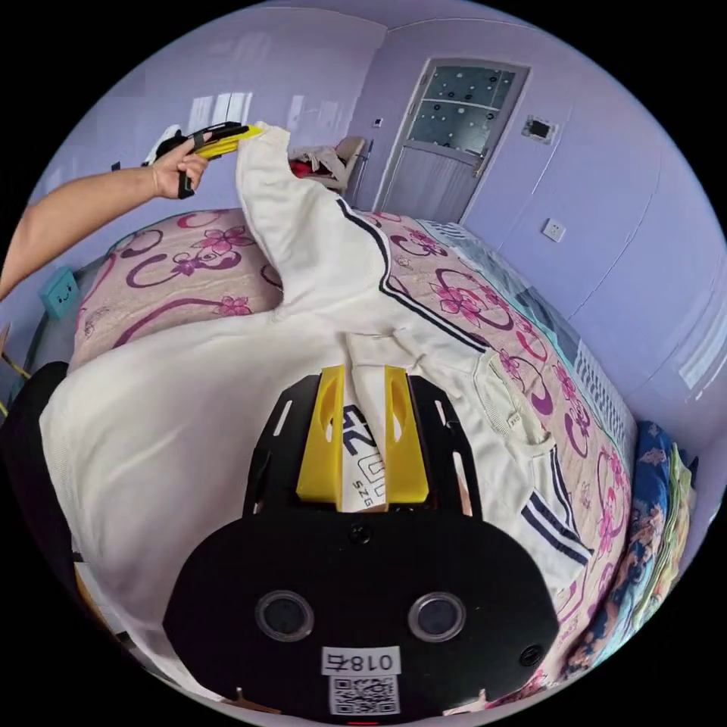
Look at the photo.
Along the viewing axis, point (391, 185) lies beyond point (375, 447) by 1.21 m.
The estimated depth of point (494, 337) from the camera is 0.43 m.
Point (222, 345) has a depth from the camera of 0.23 m.
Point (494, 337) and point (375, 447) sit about 0.38 m from each other.
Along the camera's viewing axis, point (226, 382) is 0.21 m out.
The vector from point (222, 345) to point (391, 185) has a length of 2.01 m.
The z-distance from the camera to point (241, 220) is 0.43 m.
